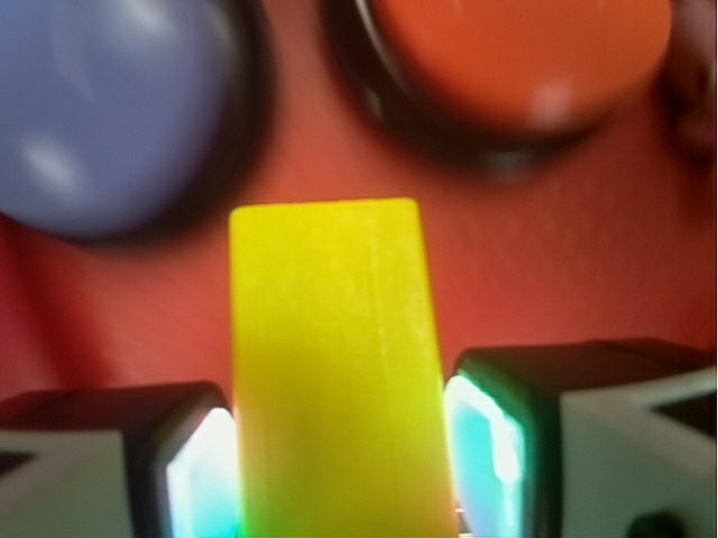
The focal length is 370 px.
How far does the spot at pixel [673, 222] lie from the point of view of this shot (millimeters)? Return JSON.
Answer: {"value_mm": 125}
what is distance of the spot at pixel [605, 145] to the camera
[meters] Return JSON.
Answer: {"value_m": 0.120}
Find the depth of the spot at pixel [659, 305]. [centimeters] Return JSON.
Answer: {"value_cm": 13.1}
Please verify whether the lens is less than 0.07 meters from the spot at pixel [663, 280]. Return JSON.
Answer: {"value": false}
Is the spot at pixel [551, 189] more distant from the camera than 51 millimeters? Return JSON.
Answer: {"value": true}
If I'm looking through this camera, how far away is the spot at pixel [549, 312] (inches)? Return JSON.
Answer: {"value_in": 5.2}
